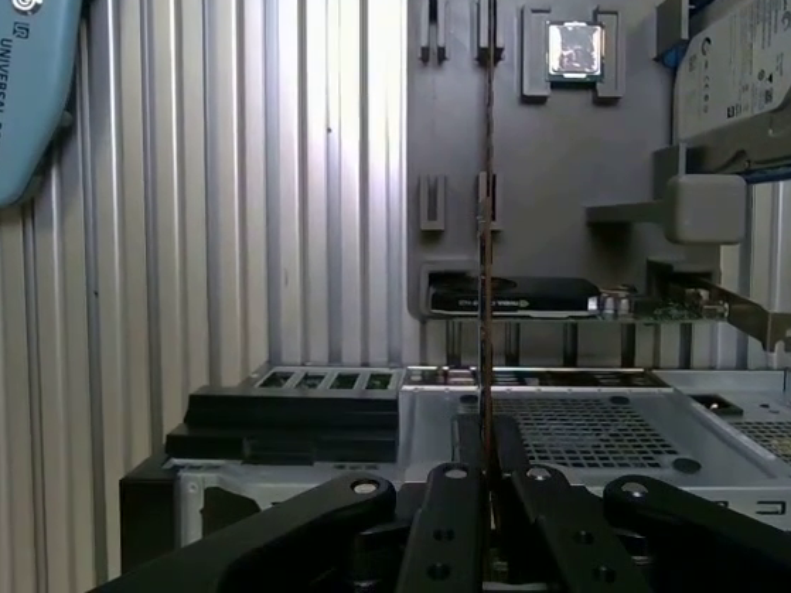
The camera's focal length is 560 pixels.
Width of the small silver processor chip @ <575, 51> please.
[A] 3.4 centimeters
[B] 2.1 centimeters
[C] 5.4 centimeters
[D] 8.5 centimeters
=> A
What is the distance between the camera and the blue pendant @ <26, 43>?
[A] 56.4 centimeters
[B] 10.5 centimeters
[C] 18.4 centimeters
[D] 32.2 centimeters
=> D
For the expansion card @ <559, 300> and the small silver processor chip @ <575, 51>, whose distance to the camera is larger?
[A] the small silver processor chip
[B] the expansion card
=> A
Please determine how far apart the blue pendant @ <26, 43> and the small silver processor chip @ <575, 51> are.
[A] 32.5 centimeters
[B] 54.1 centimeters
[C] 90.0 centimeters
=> A
